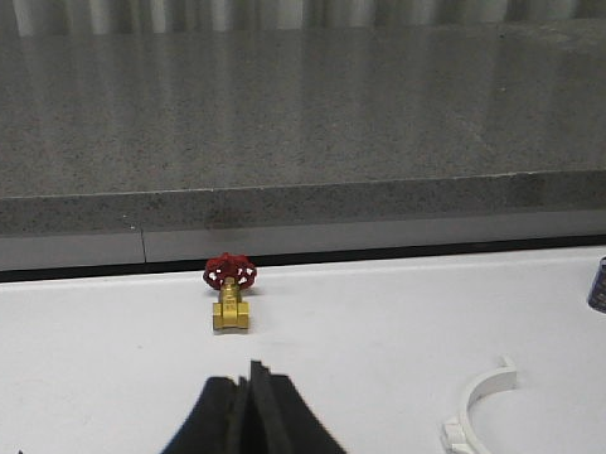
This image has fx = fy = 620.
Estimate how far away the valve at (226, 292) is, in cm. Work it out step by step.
Real size ≈ 7.3 cm
Opposite edges: (222, 328), (232, 255)
Apparent size = √((232 − 222)² + (328 − 255)²) = 74 px
Distance = focal length × real size ÷ apparent size = 620 × 7.3 ÷ 74 = 61.2 cm
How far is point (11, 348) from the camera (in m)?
0.553
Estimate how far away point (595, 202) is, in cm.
63.3
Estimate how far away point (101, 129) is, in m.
0.722
